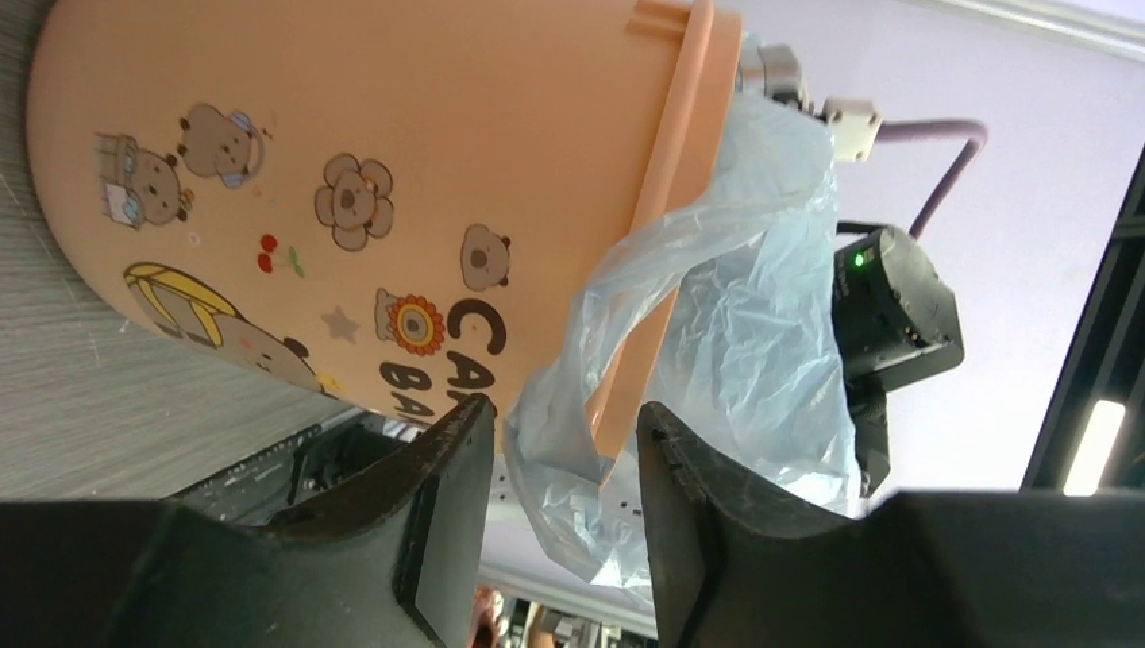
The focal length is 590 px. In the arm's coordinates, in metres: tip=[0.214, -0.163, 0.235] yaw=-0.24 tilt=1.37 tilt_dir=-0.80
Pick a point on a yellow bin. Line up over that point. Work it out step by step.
Yellow bin: at (347, 178)
Going straight down, the gripper lands at: (562, 397)
Error right in the picture ≈ 0.054 m (measured parallel to the ground, though from here the point appears left of the landing spot)
Error up in the picture ≈ -0.031 m (measured parallel to the ground, though from here the point appears above the landing spot)
Picture right, in the arm's axes = (cos(yaw), sin(yaw)) = (cos(-0.24), sin(-0.24)) = (0.971, -0.238)
Picture up, in the arm's axes = (-sin(yaw), cos(yaw)) = (0.238, 0.971)
Move = error right * picture right + error up * picture up = 0.054 * (0.971, -0.238) + (-0.031) * (0.238, 0.971) = (0.045, -0.043) m
Target = tip + move = (0.214, -0.163) + (0.045, -0.043) = (0.259, -0.206) m
Distance to move = sqrt(0.045^2 + (-0.043)^2) = 0.062 m
Lined up before the move (within 0.02 m)? 0.062 >= 0.02, so no
